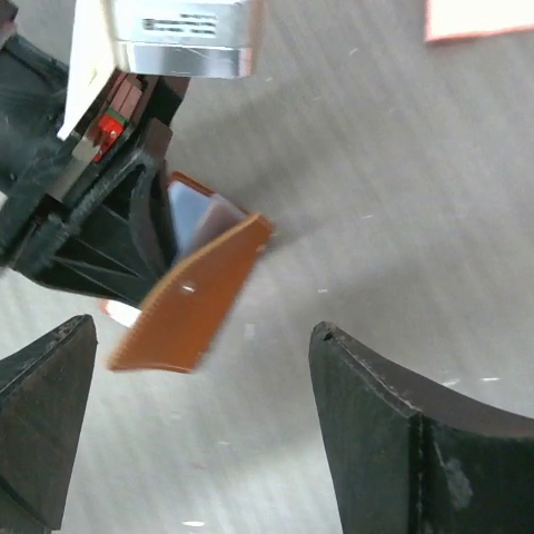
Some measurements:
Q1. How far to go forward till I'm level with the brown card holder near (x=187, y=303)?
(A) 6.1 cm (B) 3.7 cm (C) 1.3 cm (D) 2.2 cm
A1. A

